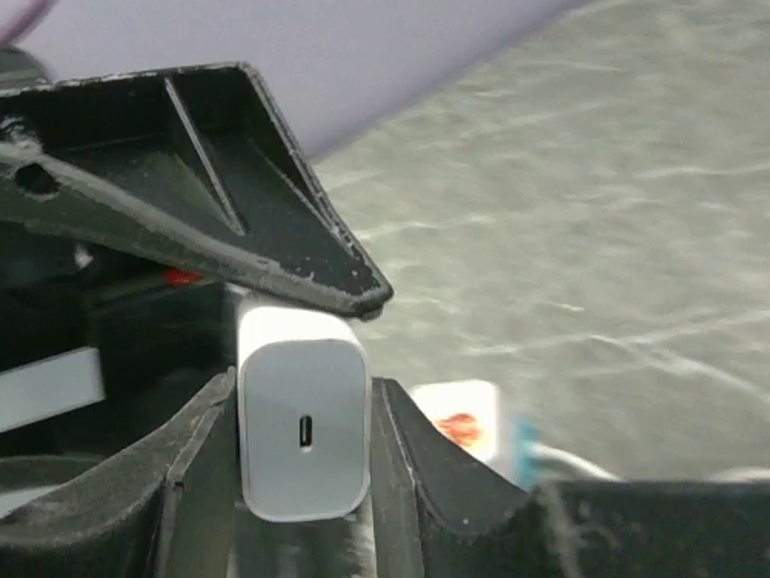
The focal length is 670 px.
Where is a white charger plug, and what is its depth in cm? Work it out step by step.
Location: (303, 365)
Endpoints: (303, 309), (303, 520)
Size in pixels = 520 - 309 = 211 px
Real size ≈ 4.5 cm
Depth = focal length · real size / size in pixels = 670 · 4.5 / 211 = 14.3 cm
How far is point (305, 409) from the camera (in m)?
0.14
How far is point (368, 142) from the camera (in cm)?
73.1
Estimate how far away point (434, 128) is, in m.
0.69
